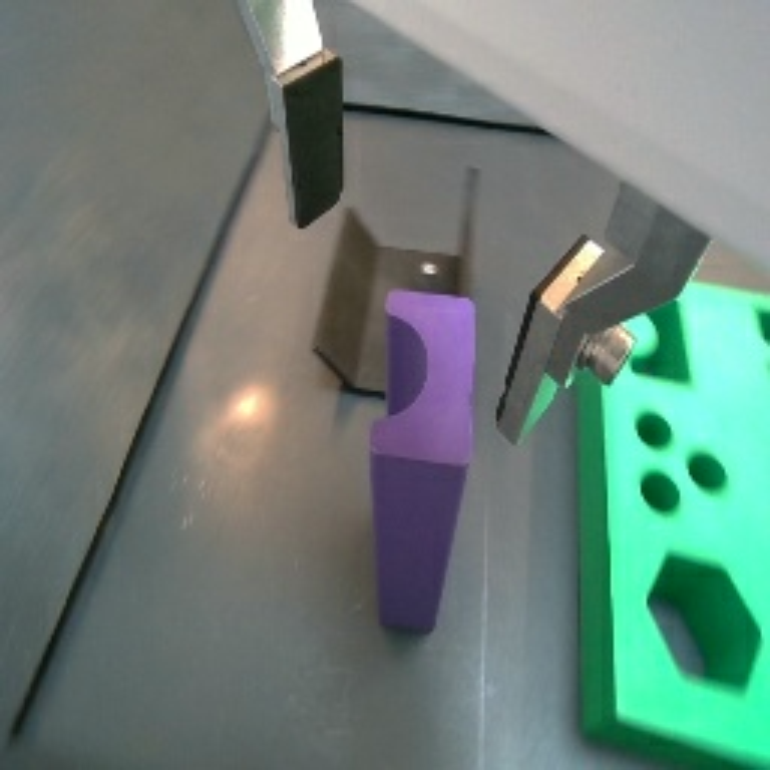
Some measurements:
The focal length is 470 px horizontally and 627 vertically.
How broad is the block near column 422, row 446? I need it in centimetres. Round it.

I'd say 3 centimetres.

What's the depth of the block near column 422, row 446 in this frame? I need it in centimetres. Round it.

Close to 16 centimetres.

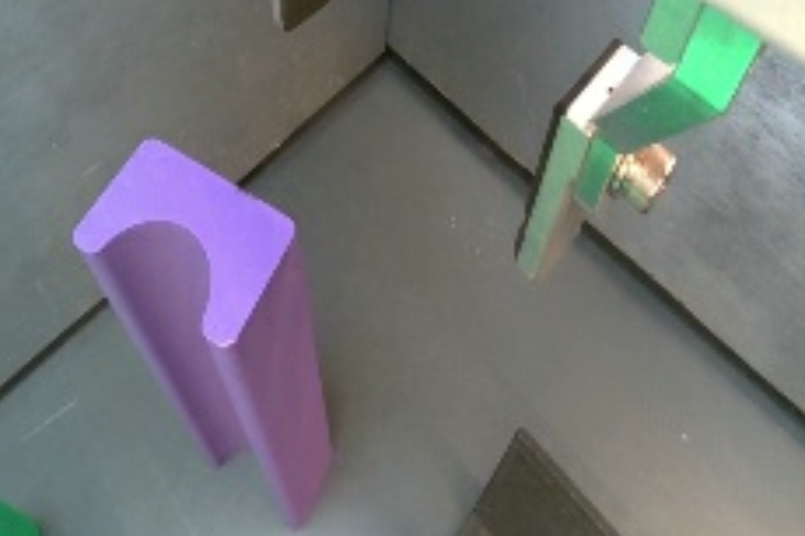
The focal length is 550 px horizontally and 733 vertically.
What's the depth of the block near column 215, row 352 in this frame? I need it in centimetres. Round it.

Close to 15 centimetres.

